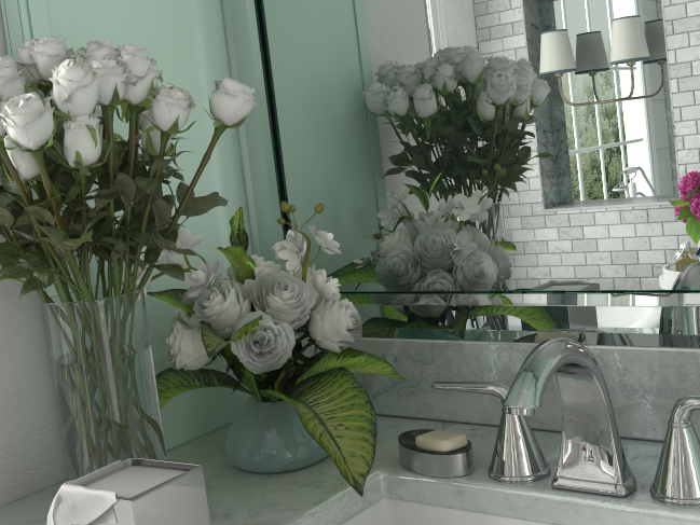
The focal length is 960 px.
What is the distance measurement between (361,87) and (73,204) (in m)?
0.58

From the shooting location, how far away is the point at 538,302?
4.67ft

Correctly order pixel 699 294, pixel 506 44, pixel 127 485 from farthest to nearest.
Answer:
pixel 506 44 → pixel 699 294 → pixel 127 485

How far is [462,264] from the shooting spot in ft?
4.94

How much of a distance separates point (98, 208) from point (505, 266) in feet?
2.06

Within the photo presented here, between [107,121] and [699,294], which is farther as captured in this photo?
[699,294]

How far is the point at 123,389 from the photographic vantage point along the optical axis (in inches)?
47.7

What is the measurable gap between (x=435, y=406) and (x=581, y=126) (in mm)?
510

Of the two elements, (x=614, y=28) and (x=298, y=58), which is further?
(x=298, y=58)

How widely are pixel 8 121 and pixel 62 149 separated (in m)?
0.09

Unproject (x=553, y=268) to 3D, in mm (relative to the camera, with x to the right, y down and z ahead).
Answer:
(298, 9, 1414)

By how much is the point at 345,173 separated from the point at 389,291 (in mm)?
213

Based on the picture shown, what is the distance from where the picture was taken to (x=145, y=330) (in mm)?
1246

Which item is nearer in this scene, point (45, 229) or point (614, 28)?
point (45, 229)

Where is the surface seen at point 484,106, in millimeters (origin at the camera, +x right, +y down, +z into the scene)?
(202, -235, 1436)

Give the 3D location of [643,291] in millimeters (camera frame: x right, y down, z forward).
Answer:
(405, 40, 1342)

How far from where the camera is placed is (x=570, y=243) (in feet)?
4.57

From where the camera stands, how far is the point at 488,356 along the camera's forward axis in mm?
1489

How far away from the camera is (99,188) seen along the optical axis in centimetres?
136

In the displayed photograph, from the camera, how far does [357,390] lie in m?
1.30

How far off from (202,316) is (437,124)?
0.47 metres

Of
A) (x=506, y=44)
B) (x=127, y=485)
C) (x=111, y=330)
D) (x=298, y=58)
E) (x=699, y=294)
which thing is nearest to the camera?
(x=127, y=485)

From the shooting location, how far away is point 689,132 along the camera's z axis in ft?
4.16
